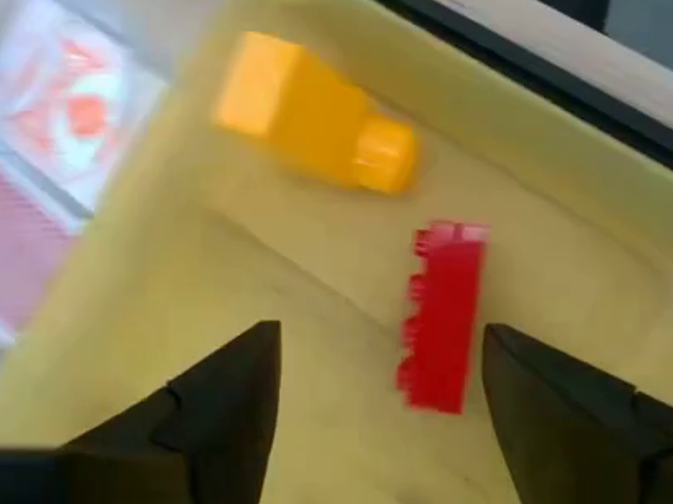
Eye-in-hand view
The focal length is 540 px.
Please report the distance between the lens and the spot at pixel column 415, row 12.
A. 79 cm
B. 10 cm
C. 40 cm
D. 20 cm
D.
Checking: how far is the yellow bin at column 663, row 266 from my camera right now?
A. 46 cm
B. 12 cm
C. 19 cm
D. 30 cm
C.
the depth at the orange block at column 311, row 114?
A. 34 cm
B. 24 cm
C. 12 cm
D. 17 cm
D.
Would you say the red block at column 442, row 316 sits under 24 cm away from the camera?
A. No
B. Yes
B.
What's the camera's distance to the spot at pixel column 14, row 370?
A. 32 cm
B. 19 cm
B.
